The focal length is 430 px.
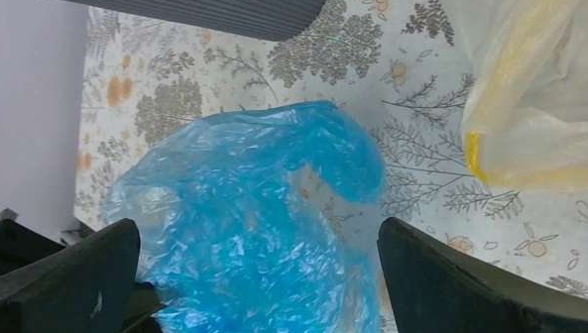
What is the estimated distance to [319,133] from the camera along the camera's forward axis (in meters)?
0.202

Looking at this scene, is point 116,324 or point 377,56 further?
point 377,56

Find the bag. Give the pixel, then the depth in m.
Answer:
(263, 239), 0.242 m

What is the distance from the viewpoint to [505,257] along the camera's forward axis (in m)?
0.275

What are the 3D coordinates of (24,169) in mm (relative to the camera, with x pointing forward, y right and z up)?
(701, -465, -6)

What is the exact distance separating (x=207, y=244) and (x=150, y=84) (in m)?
0.374

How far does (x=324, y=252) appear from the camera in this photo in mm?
246

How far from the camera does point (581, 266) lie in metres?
0.249

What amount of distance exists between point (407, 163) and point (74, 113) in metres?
0.648

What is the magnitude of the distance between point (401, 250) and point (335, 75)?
25.3 cm

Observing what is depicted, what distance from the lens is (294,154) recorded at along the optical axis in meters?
0.211

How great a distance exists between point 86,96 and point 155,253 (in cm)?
54.1

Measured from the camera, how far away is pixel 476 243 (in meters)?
0.286

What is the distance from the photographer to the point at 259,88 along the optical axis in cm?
42.1

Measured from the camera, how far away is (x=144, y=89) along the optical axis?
566 mm

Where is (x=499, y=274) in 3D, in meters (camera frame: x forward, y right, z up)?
(0.097, 0.045, -0.024)

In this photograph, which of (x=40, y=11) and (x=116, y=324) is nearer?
(x=116, y=324)

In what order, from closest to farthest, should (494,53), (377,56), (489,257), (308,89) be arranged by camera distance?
1. (494,53)
2. (489,257)
3. (377,56)
4. (308,89)
